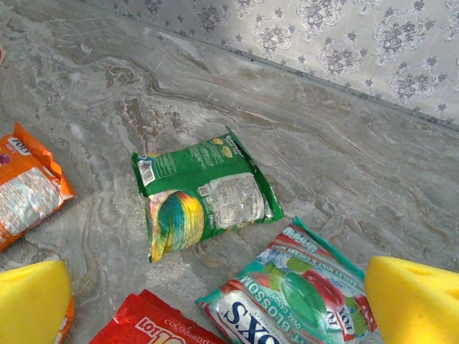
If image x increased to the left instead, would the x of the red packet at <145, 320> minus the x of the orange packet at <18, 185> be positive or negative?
negative

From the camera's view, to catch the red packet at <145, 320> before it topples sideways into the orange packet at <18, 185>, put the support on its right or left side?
left

